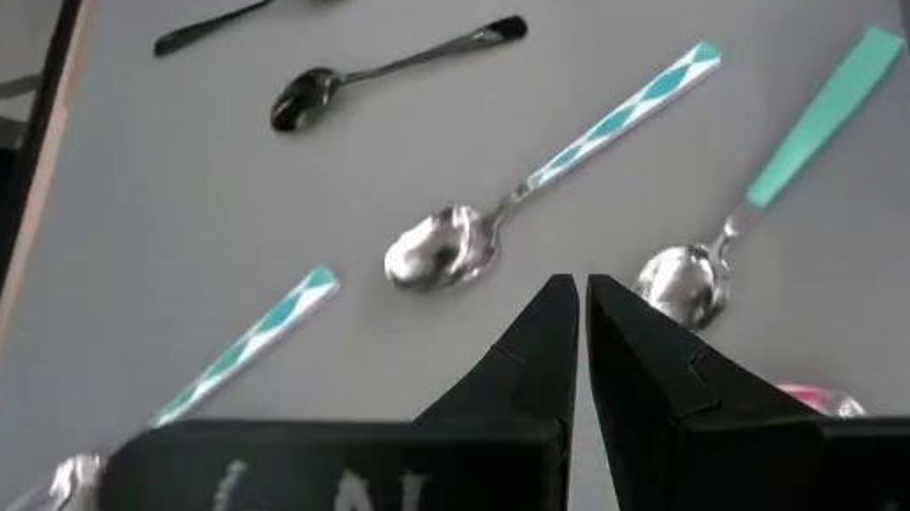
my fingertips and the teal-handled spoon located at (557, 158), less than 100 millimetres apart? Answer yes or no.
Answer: no
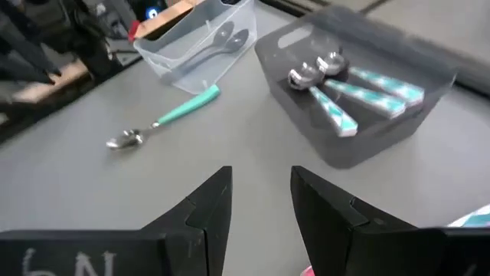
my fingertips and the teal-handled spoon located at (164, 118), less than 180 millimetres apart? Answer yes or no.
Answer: no
